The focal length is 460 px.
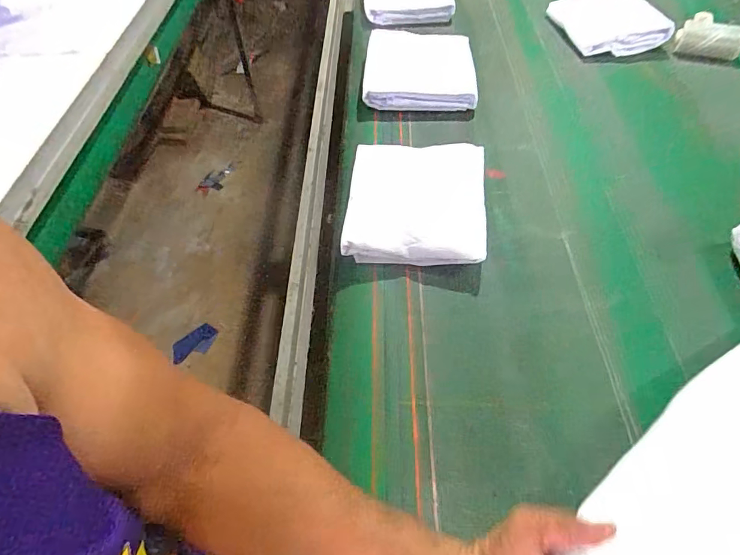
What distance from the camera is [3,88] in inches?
42.60

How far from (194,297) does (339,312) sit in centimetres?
135.9

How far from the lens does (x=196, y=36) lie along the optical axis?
2.06 metres

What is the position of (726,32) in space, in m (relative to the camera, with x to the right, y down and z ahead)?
(0.698, -0.481, 0.917)

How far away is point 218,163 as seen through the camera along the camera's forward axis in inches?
89.41

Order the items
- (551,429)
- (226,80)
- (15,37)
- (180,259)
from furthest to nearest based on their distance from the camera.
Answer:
(226,80)
(180,259)
(15,37)
(551,429)

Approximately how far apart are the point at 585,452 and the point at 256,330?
1400mm

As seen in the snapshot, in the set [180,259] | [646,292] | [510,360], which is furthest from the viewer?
[180,259]

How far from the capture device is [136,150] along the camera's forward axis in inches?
88.27

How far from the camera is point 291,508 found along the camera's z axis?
1.099ft

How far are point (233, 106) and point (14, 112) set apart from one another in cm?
147.3

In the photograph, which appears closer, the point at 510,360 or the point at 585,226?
the point at 510,360

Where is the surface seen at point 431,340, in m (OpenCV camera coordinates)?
(0.077, 0.080, 0.579)

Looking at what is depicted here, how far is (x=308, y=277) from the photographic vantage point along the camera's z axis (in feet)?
2.12

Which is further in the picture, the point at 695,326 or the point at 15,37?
the point at 15,37

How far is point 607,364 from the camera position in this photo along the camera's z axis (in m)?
0.54

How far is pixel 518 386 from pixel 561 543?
0.697ft

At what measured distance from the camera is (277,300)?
5.772 ft

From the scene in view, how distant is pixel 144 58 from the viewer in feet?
3.75

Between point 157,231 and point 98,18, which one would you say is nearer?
point 98,18

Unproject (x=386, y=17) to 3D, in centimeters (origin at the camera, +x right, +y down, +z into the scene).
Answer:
(3.6, -59.5, 105.0)

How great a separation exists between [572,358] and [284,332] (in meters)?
0.36

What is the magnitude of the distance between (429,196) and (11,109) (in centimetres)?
111.5
